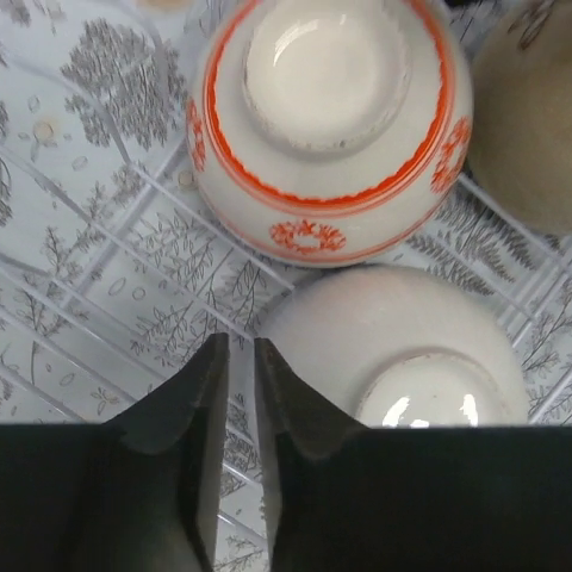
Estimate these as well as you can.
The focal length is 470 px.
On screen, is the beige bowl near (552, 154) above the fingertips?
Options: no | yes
yes

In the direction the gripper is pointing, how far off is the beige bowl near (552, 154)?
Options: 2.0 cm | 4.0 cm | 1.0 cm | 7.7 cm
7.7 cm

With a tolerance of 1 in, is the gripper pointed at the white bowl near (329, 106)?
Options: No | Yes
No

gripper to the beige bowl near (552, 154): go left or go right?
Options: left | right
right

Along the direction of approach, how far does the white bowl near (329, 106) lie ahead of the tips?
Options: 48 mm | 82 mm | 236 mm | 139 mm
48 mm

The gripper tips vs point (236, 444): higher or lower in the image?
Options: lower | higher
higher

